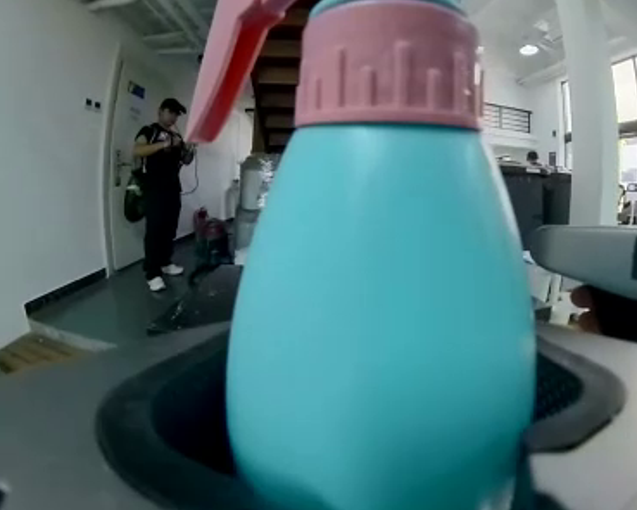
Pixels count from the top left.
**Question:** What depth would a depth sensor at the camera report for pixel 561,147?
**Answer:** 5.01 metres.

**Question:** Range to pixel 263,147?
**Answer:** 2.78 metres.

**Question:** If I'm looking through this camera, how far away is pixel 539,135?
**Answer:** 5.19 metres.

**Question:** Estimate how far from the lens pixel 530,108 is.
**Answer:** 5.03 metres.

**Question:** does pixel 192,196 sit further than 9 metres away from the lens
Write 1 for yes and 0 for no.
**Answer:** 0

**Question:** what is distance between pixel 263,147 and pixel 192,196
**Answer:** 1.57 metres.

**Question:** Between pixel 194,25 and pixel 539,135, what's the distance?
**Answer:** 8.39 metres.

